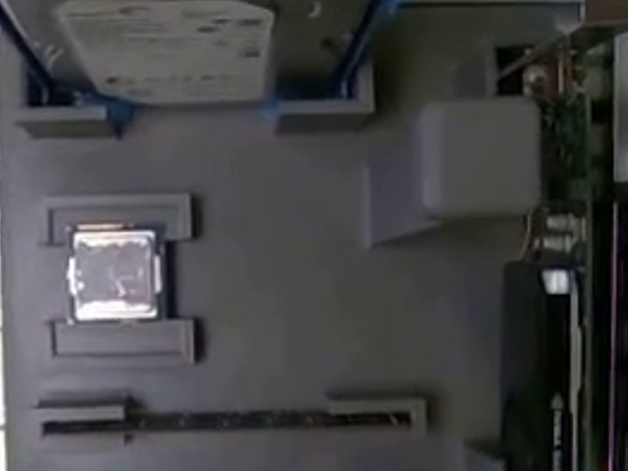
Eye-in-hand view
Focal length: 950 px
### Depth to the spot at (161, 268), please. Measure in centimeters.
34.9 cm.

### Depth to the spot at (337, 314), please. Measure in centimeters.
36.4 cm.

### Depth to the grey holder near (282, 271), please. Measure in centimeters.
36.3 cm.

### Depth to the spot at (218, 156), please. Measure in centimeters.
36.3 cm.

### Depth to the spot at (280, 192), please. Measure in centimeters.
36.5 cm.

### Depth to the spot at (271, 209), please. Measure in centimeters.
36.4 cm.

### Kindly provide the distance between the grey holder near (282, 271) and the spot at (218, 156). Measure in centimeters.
5.0 cm.

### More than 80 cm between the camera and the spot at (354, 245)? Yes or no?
No.

